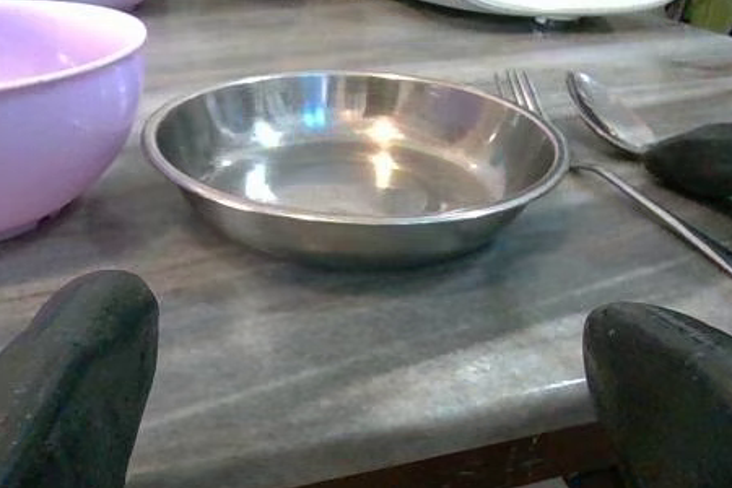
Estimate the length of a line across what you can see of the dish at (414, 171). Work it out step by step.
Actual size ≈ 14.0 cm
Edge pixels: (149, 157), (558, 180)
Apparent size = √((558 − 149)² + (180 − 157)²) = 410 px
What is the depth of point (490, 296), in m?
0.212
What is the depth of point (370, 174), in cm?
27.9
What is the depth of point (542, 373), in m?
0.183
